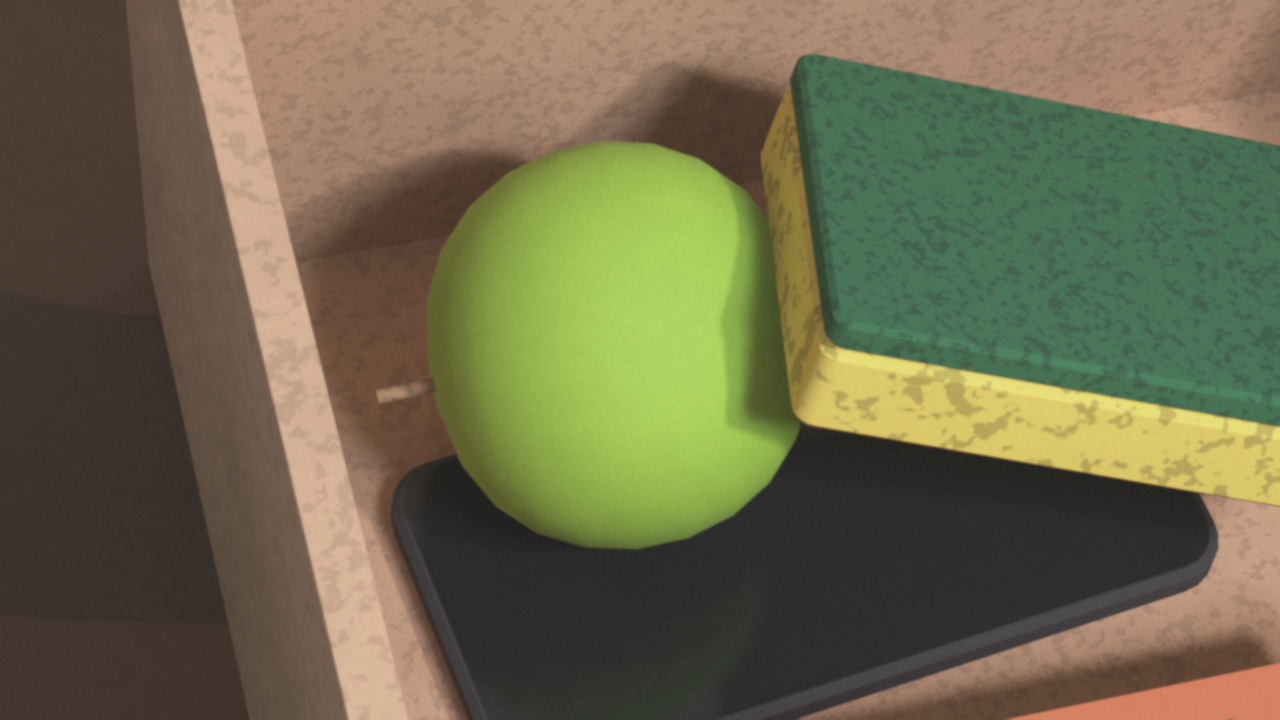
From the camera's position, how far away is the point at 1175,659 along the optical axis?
65.3 centimetres

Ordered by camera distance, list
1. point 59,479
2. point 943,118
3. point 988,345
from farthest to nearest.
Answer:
point 59,479
point 943,118
point 988,345

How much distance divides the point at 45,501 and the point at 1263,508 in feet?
0.740

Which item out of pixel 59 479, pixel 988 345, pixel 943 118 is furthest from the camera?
pixel 59 479

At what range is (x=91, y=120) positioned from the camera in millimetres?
704

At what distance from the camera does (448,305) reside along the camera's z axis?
61.1 centimetres

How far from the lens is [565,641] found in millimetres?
638

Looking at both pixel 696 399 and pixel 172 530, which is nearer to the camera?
pixel 696 399

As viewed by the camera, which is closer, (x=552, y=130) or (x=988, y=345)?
(x=988, y=345)

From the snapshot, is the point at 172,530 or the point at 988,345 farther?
the point at 172,530

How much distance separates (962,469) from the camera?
0.662 metres

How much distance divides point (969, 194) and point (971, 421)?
0.042 meters

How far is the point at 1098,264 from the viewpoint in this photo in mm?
599

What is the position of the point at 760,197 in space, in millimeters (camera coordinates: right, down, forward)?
(23, -32, 701)

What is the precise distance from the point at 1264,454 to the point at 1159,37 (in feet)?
0.422

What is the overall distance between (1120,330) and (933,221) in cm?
3.6

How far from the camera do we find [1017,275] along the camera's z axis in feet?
1.938

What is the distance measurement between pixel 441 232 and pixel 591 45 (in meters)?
0.059

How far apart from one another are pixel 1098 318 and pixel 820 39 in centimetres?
10.3

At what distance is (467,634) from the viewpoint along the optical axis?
637 mm

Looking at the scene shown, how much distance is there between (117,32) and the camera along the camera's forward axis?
715 mm

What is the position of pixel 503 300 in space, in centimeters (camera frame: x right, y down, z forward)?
(-2.3, -1.0, 60.0)

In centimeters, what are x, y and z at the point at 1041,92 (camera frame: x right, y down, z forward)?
(7.8, -5.2, 70.2)
